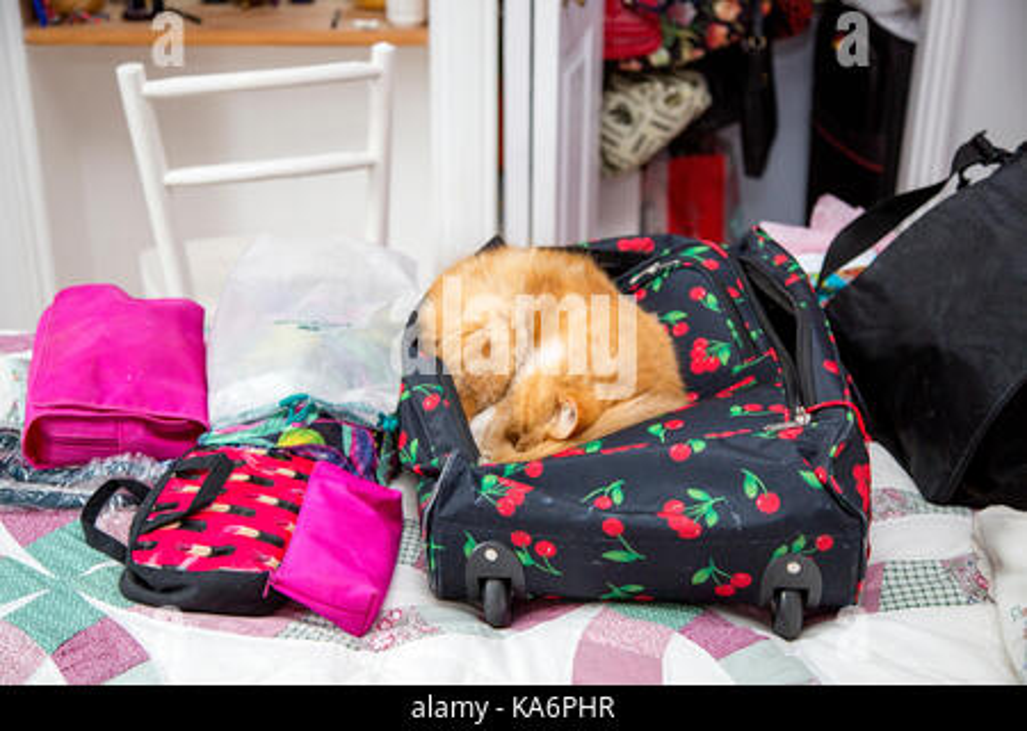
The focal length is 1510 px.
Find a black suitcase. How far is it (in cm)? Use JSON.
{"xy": [676, 467], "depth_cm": 134.6}
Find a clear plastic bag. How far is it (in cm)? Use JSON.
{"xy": [309, 327], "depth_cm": 166.2}
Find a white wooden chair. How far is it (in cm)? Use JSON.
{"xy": [163, 179], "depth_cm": 187.6}
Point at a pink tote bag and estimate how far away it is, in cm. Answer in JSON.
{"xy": [115, 378], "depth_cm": 152.9}
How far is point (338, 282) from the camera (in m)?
1.741
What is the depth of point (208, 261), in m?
2.179
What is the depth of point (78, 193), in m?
2.680
